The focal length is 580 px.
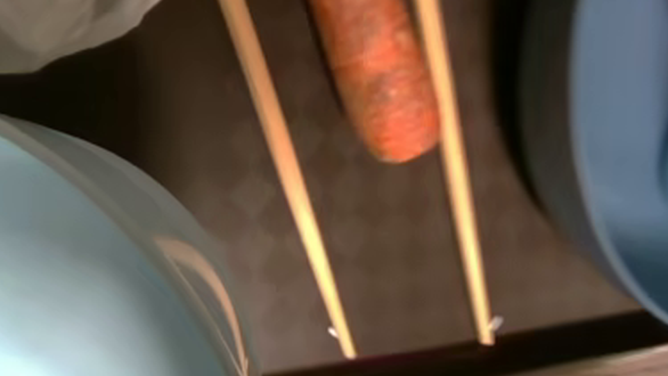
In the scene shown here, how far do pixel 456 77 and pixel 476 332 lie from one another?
9.9cm

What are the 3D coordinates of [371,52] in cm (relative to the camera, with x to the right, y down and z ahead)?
(1.0, -3.9, 17.4)

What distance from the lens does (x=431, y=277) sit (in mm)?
223

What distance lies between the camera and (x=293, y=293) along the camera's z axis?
0.198m

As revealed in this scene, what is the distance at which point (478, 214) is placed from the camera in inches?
9.01

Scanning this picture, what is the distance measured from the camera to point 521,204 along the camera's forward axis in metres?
0.237

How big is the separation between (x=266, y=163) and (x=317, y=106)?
0.026 metres

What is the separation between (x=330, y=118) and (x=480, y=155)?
0.063m

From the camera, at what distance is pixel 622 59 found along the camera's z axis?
0.813ft

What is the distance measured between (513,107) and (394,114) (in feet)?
0.234

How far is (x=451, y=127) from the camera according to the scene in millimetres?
217

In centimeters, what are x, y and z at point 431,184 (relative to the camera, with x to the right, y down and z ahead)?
(3.5, -0.1, 21.8)

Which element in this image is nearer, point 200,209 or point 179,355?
point 179,355

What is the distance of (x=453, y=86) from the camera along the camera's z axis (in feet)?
0.711

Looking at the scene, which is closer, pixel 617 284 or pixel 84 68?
pixel 84 68

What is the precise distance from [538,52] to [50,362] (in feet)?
0.562

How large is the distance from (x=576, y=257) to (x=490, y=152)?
65mm

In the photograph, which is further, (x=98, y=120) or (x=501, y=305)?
(x=501, y=305)

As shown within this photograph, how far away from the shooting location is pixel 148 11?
16.7 centimetres

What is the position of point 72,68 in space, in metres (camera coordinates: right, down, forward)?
(-0.075, -0.034, 0.159)

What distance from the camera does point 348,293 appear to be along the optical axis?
0.682 feet

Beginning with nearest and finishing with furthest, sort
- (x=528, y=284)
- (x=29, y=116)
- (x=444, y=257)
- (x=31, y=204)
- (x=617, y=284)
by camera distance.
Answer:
(x=31, y=204)
(x=29, y=116)
(x=617, y=284)
(x=444, y=257)
(x=528, y=284)

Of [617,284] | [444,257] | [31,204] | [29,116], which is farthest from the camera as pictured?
[444,257]
